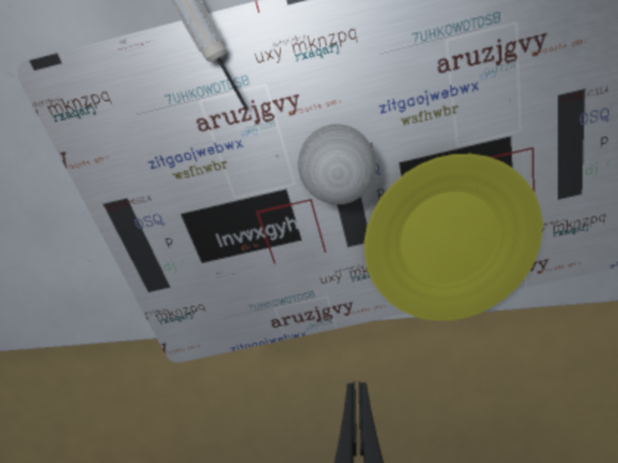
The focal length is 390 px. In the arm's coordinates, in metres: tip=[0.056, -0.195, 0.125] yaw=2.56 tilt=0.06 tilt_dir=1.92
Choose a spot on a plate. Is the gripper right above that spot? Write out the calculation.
Plate: pixel (453, 237)
Where the gripper would land: (340, 203)
Gap right in the picture ≈ 0.115 m
Gap up in the picture ≈ -0.053 m
Picture right, in the arm's axes = (cos(yaw), sin(yaw)) = (cos(2.56), sin(2.56)) = (-0.836, 0.549)
Picture up, in the arm's axes = (-sin(yaw), cos(yaw)) = (-0.549, -0.836)
Move = gap right × picture right + gap up × picture up = 0.115 × (-0.836, 0.549) + (-0.053) × (-0.549, -0.836) = (-0.067, 0.107) m
Goal = tip + move = (0.056, -0.195) + (-0.067, 0.107) = (-0.011, -0.088) m
Distance to move = √((-0.067)² + 0.107²) = 0.126 m
Lined up (within 0.02 m)? 0.126 ≥ 0.02, so no
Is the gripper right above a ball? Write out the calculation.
Ball: pixel (337, 163)
Where the gripper would land: (340, 203)
Gap right in the picture ≈ -0.001 m
Gap up in the picture ≈ 0.038 m
Picture right, in the arm's axes = (cos(yaw), sin(yaw)) = (cos(2.56), sin(2.56)) = (-0.836, 0.549)
Picture up, in the arm's axes = (-sin(yaw), cos(yaw)) = (-0.549, -0.836)
Move = gap right × picture right + gap up × picture up = -0.001 × (-0.836, 0.549) + 0.038 × (-0.549, -0.836) = (-0.020, -0.032) m
Goal = tip + move = (0.056, -0.195) + (-0.020, -0.032) = (0.036, -0.227) m
Distance to move = √((-0.020)² + (-0.032)²) = 0.038 m
Lined up (within 0.02 m)? 0.038 ≥ 0.02, so no
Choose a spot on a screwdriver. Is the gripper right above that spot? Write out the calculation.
Screwdriver: pixel (200, 27)
Where the gripper would land: (340, 203)
Gap right in the picture ≈ -0.100 m
Gap up in the picture ≈ 0.136 m
Picture right, in the arm's axes = (cos(yaw), sin(yaw)) = (cos(2.56), sin(2.56)) = (-0.836, 0.549)
Picture up, in the arm's axes = (-sin(yaw), cos(yaw)) = (-0.549, -0.836)
Move = gap right × picture right + gap up × picture up = -0.100 × (-0.836, 0.549) + 0.136 × (-0.549, -0.836) = (0.009, -0.169) m
Goal = tip + move = (0.056, -0.195) + (0.009, -0.169) = (0.065, -0.364) m
Distance to move = √(0.009² + (-0.169)²) = 0.169 m
Lined up (within 0.02 m)? 0.169 ≥ 0.02, so no
